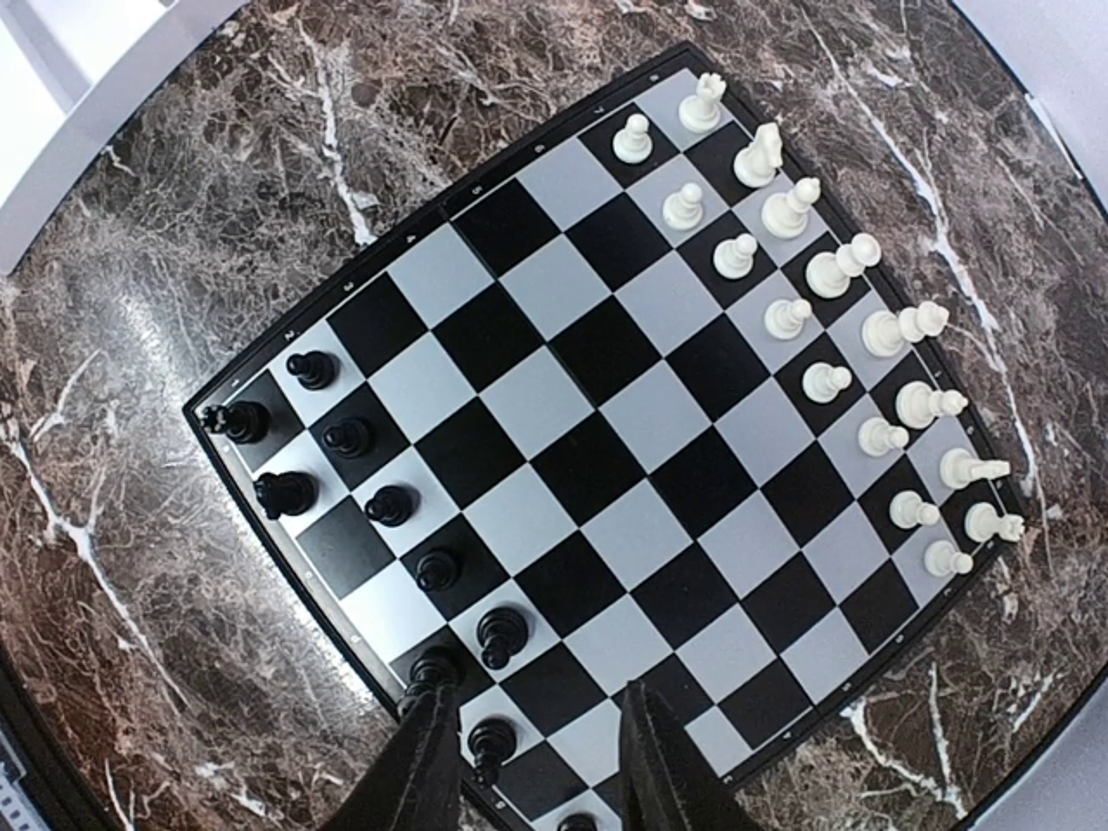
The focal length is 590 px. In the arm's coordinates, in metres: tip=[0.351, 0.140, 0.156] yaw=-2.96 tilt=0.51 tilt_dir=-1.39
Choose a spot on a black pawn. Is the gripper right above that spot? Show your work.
Black pawn: pixel (502, 631)
Where the gripper would land: (540, 576)
Offset right in the picture ≈ -0.015 m
Offset up in the picture ≈ -0.019 m
Picture right, in the arm's axes = (cos(yaw), sin(yaw)) = (cos(-2.96), sin(-2.96)) = (-0.984, -0.181)
Picture up, in the arm's axes = (-sin(yaw), cos(yaw)) = (0.181, -0.984)
Move = offset right × picture right + offset up × picture up = -0.015 × (-0.984, -0.181) + (-0.019) × (0.181, -0.984) = (0.011, 0.021) m
Goal = tip + move = (0.351, 0.140) + (0.011, 0.021) = (0.362, 0.161) m
Length of the move = √(0.011² + 0.021²) = 0.024 m
Lined up (within 0.02 m)? 0.024 ≥ 0.02, so no
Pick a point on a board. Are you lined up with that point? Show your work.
Board: pixel (606, 437)
Where the gripper would land: (540, 576)
Offset right in the picture ≈ 0.024 m
Offset up in the picture ≈ 0.054 m
Picture right, in the arm's axes = (cos(yaw), sin(yaw)) = (cos(-2.96), sin(-2.96)) = (-0.984, -0.181)
Picture up, in the arm's axes = (-sin(yaw), cos(yaw)) = (0.181, -0.984)
Move = offset right × picture right + offset up × picture up = 0.024 × (-0.984, -0.181) + 0.054 × (0.181, -0.984) = (-0.014, -0.057) m
Goal = tip + move = (0.351, 0.140) + (-0.014, -0.057) = (0.337, 0.083) m
Length of the move = √((-0.014)² + (-0.057)²) = 0.059 m
Lined up (within 0.02 m)? 0.059 ≥ 0.02, so no
